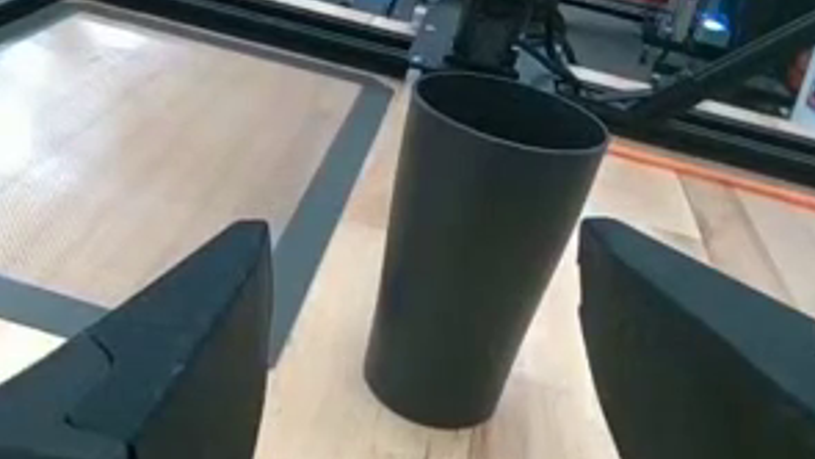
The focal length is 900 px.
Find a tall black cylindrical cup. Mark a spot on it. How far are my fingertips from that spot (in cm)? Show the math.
Where the fingertips would meet: at (432, 268), depth ≈ 11.0 cm
Tall black cylindrical cup: at (504, 145), depth ≈ 30.8 cm
Forward = object depth - fingertip depth = 30.8 - 11.0 = 19.8 cm
Right of the fingertips ≈ 4.3 cm
Down from the fingertips ≈ -0.7 cm
Total distance = √(forward² + right² + down²) = √(19.8² + 4.3² + (-0.7)²) = 20.3 cm
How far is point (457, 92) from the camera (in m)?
0.36
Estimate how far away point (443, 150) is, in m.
0.32
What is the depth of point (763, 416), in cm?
6.7
